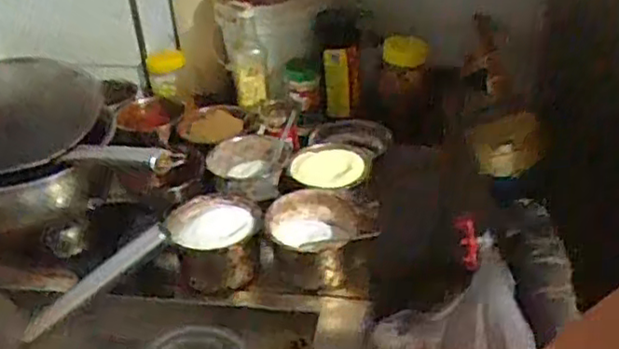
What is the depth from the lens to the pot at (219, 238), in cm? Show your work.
Edges: (213, 193), (213, 294)
Actual size across the view ≈ 14.2 cm
Size in the image = 294 - 193 = 101 px
Focal length ≈ 660 px
Distance = focal length × actual size / size in the image = 660 × 14.2 / 101 = 92.8 cm
